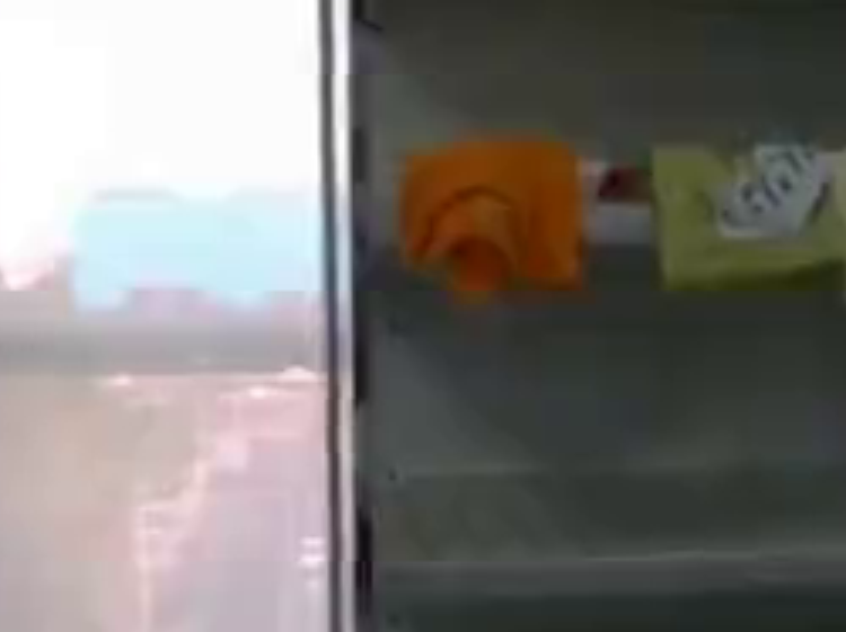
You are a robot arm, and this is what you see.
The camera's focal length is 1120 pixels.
How about the fabric at (752, 224), does it exceed 4 inches across? Yes or no?

yes

How much is the width of the cloth at (488, 190) in inches? Number only.

7.0

